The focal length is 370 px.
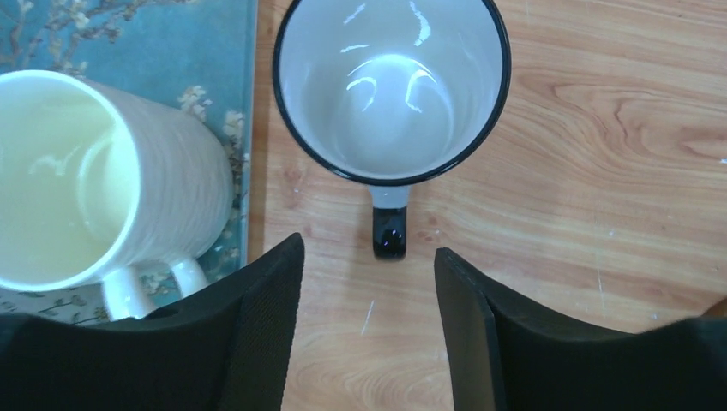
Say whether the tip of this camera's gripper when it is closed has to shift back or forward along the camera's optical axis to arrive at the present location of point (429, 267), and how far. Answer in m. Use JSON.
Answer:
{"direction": "forward", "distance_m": 0.081}

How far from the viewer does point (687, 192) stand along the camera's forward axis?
0.220 metres

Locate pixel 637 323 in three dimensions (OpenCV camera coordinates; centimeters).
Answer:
(16.3, 6.9, 22.3)

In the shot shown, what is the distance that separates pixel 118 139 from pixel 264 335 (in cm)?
19.9

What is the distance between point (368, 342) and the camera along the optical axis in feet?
0.765

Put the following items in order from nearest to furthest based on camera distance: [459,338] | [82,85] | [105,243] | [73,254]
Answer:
[459,338], [82,85], [73,254], [105,243]

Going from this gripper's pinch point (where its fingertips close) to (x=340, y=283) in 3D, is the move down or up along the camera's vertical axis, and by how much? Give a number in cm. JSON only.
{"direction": "down", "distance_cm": 2.9}

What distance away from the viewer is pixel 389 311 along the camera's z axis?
0.762ft

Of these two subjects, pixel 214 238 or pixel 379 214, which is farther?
pixel 214 238

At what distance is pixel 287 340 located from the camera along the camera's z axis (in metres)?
0.123

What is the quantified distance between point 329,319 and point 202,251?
0.290 ft

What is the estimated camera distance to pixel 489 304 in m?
0.089

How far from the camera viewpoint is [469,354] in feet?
0.310

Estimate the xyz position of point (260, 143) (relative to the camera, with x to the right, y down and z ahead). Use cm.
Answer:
(-7.0, -4.2, 23.7)

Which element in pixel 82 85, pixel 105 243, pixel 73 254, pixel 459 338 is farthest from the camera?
pixel 105 243

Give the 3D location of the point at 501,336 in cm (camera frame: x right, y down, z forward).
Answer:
(2.6, 2.5, 7.3)

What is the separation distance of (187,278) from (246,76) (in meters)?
0.127

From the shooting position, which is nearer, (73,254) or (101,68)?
(73,254)

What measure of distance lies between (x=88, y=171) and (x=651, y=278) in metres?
0.351

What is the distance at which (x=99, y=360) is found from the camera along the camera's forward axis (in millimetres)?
42

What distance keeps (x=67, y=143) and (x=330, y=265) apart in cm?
16.5

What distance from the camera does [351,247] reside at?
0.234 meters

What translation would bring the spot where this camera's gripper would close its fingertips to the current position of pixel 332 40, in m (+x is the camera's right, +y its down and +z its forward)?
(-0.015, -0.090, 0.006)

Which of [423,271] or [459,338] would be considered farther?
[423,271]

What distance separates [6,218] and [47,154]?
0.130 feet

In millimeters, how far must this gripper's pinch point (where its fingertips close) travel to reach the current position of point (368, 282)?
88

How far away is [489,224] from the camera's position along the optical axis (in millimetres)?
228
